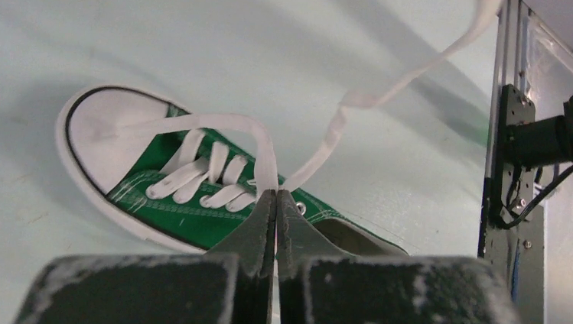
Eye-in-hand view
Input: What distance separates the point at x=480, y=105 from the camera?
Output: roughly 0.471 m
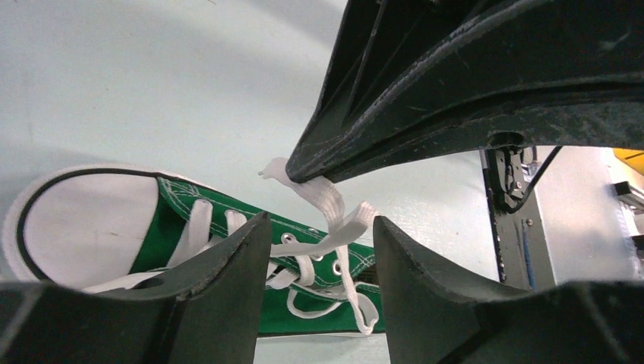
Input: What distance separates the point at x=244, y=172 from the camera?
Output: roughly 0.252 m
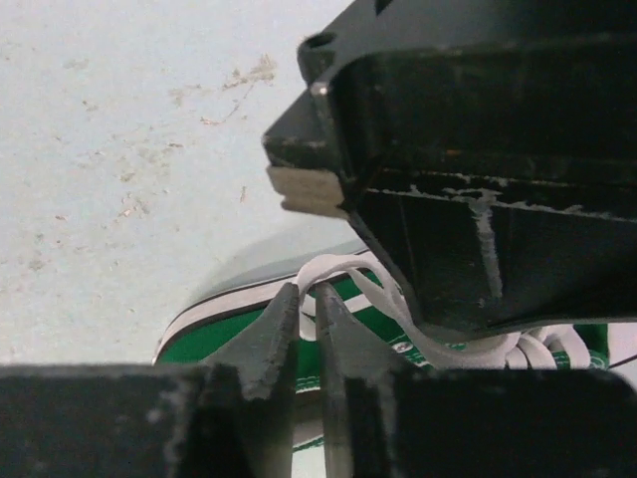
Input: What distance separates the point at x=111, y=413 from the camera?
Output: roughly 0.032 m
